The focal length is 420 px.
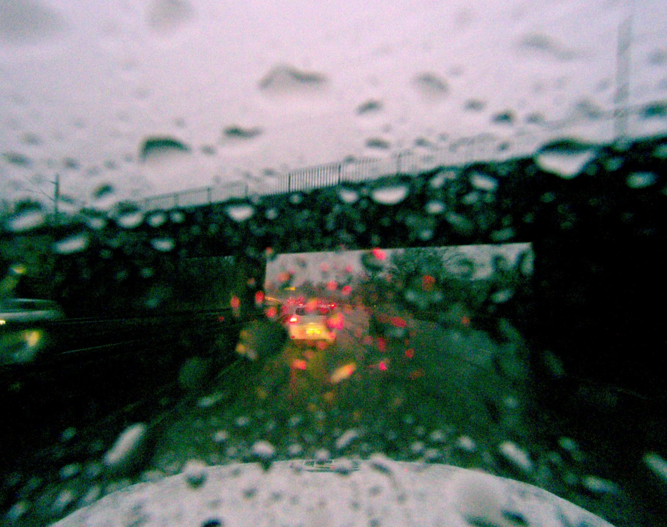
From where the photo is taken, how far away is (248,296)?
23342 millimetres

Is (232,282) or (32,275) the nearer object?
(232,282)

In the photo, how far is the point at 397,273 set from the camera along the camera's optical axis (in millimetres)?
19404

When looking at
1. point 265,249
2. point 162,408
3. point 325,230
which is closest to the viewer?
point 162,408

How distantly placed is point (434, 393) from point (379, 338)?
487 inches

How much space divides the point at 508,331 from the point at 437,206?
377 inches

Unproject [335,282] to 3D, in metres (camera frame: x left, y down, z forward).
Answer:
(-0.08, 0.64, 13.80)

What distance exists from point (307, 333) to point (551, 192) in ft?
30.4

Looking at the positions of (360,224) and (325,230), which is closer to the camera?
(360,224)

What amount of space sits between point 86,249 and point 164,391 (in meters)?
28.2

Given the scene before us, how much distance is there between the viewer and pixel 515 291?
27027 mm

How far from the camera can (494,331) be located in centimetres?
2327

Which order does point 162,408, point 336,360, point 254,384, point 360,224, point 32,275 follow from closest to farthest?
point 162,408
point 254,384
point 336,360
point 360,224
point 32,275

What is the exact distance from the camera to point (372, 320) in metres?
19.2

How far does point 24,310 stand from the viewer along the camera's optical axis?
49.2ft

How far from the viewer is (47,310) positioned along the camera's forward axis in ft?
53.8

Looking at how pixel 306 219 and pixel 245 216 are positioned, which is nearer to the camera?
pixel 306 219

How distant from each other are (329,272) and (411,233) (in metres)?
7.22

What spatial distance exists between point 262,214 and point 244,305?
532cm

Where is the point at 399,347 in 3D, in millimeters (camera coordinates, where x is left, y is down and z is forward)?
(-3040, 3788, 18967)

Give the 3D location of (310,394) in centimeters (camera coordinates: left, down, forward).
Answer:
(72, 418, 1319)

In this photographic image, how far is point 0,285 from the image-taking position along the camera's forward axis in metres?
26.2

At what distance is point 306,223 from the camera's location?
19765mm
